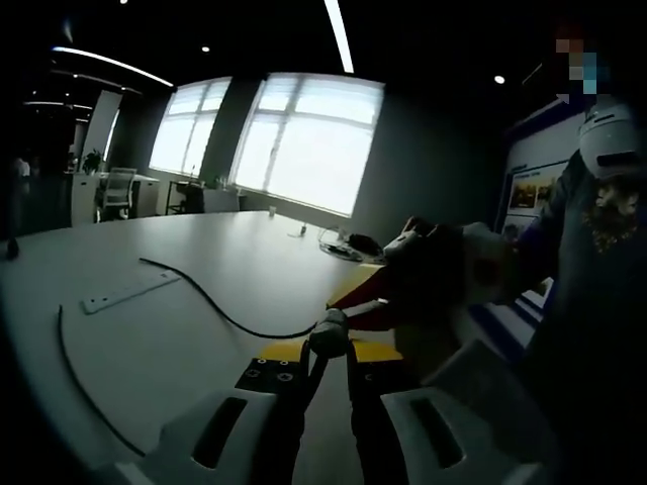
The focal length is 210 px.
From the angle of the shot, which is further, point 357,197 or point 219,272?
point 357,197

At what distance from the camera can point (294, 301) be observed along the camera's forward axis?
571 millimetres

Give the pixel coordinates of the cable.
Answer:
(211, 303)

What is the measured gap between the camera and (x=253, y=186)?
2.821 meters

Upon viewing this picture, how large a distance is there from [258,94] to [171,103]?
287.2 centimetres

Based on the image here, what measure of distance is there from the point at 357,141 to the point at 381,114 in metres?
0.467

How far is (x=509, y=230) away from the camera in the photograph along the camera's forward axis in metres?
1.393

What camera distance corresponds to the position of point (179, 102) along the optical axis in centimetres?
314.3

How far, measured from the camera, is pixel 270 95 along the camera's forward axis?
260.0 cm

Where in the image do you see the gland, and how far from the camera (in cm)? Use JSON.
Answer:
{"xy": [329, 329], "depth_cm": 11.4}

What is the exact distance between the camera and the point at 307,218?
8.433 feet

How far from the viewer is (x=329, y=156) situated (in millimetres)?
2473

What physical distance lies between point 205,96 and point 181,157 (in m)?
1.307

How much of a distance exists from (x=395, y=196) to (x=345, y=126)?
1.083 meters

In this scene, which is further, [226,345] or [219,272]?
[219,272]

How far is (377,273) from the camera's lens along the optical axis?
0.152 meters

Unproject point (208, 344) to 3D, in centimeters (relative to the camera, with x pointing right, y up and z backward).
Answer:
(-21.3, -17.8, -31.2)

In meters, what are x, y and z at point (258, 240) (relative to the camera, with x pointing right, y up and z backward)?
(-0.347, 0.019, -1.043)

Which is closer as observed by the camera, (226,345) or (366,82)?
(226,345)
